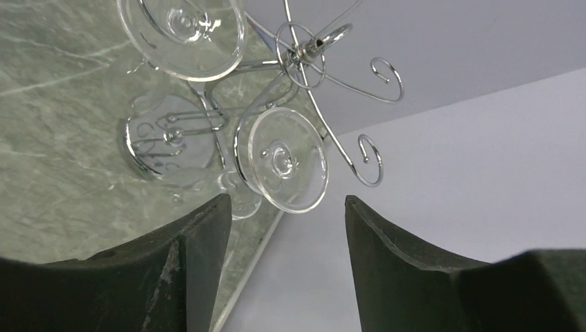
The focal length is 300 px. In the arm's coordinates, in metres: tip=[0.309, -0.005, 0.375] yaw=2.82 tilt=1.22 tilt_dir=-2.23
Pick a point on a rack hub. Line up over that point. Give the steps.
Rack hub: pixel (308, 47)
Where the gripper would land: (117, 219)
Error right in the picture ≈ 0.049 m
Error up in the picture ≈ 0.125 m
Picture right, in the arm's axes = (cos(yaw), sin(yaw)) = (cos(2.82), sin(2.82)) = (-0.949, 0.316)
Picture up, in the arm's axes = (-sin(yaw), cos(yaw)) = (-0.316, -0.949)
Move = error right · picture right + error up · picture up = 0.049 · (-0.949, 0.316) + 0.125 · (-0.316, -0.949) = (-0.086, -0.103) m
New position = tip + move = (0.309, -0.005) + (-0.086, -0.103) = (0.223, -0.108) m
Length of the move = √((-0.086)² + (-0.103)²) = 0.134 m
Lined up before moving (within 0.02 m)? 0.134 ≥ 0.02, so no
